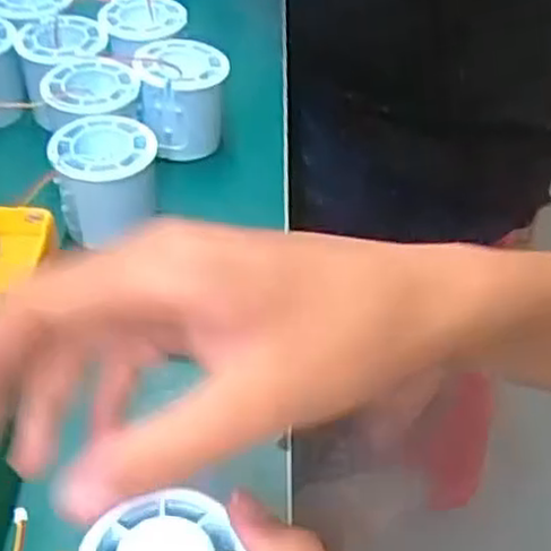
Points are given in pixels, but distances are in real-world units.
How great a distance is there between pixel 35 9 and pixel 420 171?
0.376 m

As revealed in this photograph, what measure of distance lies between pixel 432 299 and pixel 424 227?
547 millimetres

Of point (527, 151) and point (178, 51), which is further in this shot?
point (527, 151)

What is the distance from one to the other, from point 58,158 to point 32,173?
245 millimetres

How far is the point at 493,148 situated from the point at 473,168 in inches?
0.96

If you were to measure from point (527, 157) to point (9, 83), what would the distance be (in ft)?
1.588

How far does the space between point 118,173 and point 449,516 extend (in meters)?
0.304

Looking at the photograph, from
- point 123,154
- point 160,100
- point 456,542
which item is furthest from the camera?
point 456,542

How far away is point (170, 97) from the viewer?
0.473 metres

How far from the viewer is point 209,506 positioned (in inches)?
10.95

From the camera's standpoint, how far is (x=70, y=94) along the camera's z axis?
0.463m

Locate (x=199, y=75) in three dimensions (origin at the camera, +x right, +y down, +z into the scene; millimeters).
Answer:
(-44, -114, 476)

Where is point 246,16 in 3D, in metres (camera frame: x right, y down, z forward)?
(-0.024, -0.203, 0.659)

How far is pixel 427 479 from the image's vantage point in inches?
20.66

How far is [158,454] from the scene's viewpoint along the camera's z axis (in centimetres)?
22.6

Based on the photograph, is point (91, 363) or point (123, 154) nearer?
point (91, 363)

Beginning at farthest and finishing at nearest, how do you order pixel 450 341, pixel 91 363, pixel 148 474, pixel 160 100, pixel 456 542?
pixel 456 542, pixel 160 100, pixel 91 363, pixel 450 341, pixel 148 474

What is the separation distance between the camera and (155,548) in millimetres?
265

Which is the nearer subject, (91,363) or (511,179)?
(91,363)

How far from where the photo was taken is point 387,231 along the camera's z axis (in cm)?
78.6

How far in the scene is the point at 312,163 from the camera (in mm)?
726

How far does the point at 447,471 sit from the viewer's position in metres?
0.522

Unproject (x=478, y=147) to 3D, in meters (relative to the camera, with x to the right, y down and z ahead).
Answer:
(0.185, -0.116, 0.768)
